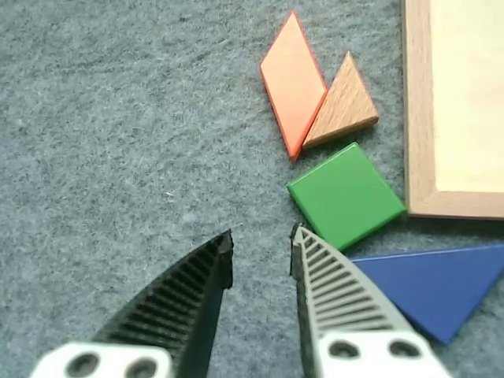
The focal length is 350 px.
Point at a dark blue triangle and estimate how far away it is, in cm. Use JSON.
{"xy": [437, 284], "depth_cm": 13.1}
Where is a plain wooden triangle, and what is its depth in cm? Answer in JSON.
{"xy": [342, 106], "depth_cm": 15.4}
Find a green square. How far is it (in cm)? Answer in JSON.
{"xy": [346, 194], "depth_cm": 14.6}
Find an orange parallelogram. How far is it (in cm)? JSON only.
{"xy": [293, 83], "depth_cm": 16.2}
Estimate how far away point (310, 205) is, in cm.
14.8
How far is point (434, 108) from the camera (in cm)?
15.2
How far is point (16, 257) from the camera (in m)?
0.185
